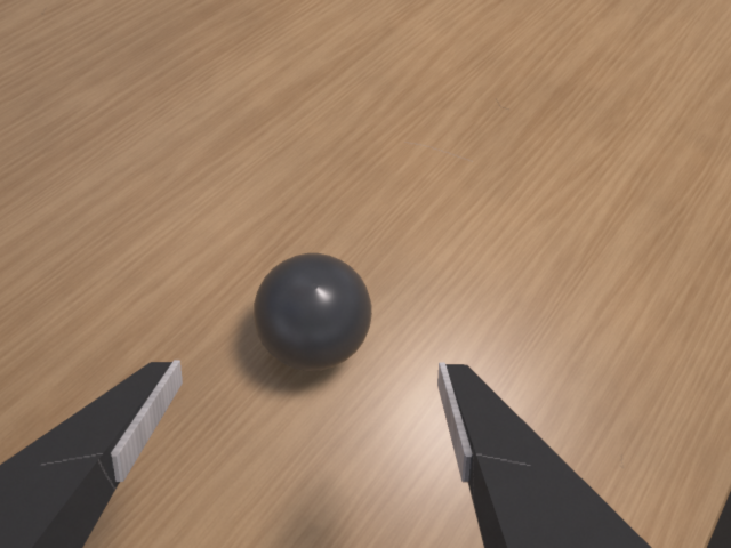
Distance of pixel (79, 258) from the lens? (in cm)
About 20.8 cm from the camera.
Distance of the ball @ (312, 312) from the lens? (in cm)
About 16.6 cm from the camera.
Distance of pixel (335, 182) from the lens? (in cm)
About 23.6 cm from the camera.
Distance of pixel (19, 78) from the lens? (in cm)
About 24.3 cm from the camera.
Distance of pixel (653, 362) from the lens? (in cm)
About 21.3 cm from the camera.
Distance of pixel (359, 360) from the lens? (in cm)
About 20.1 cm from the camera.
